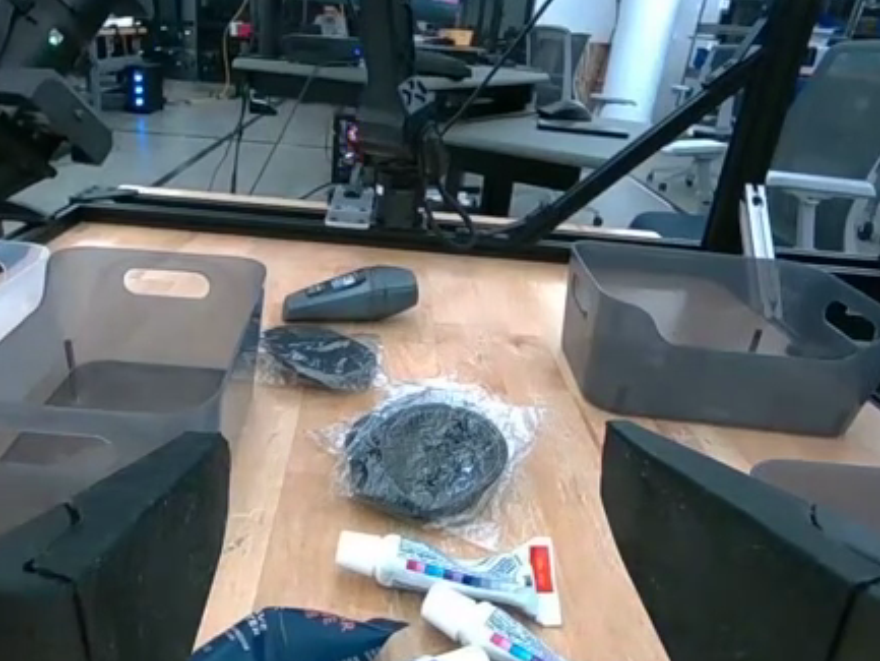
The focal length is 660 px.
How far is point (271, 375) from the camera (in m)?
0.48
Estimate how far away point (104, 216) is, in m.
0.76
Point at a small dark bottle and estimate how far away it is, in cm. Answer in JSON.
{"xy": [352, 295], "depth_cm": 55.7}
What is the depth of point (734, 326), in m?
0.55
